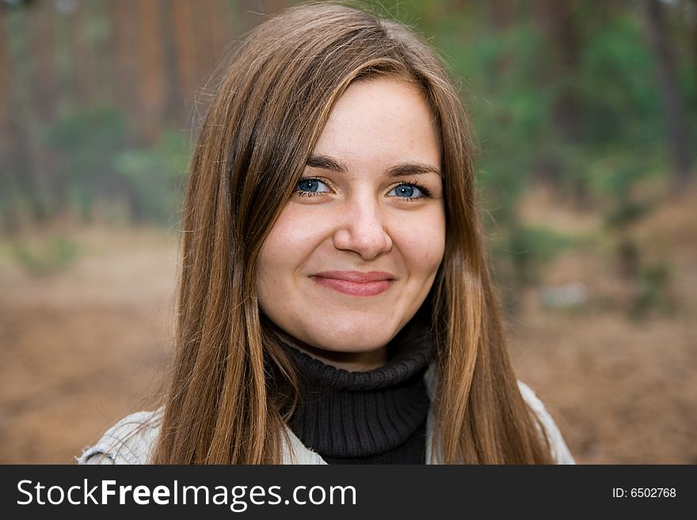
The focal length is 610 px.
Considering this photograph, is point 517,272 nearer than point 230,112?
No

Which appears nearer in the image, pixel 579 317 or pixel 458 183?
pixel 458 183

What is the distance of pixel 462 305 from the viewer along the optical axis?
4.71ft

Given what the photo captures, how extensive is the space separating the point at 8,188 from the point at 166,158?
92 centimetres

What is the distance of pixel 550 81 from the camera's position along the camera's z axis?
4402 mm

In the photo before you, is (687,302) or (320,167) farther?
(687,302)

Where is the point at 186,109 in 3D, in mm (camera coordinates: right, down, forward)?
(-1023, -950, 3848)

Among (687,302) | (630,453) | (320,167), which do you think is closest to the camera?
(320,167)

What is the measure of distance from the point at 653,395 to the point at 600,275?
43.3 inches

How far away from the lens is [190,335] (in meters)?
1.25

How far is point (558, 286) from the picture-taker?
14.5ft

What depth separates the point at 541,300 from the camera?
4.34 metres

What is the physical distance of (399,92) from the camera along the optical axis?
1.22m

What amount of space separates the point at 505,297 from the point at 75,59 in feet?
10.3

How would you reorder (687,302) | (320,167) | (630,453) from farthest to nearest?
(687,302), (630,453), (320,167)

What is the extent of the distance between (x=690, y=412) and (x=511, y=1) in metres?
2.95

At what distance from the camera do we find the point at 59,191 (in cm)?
366

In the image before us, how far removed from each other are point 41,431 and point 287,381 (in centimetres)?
246

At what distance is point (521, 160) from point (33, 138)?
3129 mm

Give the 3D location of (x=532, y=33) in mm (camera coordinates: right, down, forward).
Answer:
(1318, -1621, 4359)

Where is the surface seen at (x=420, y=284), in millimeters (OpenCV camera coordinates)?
(153, 52, 1285)

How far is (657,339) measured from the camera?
393 cm

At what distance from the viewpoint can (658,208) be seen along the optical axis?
14.3 feet
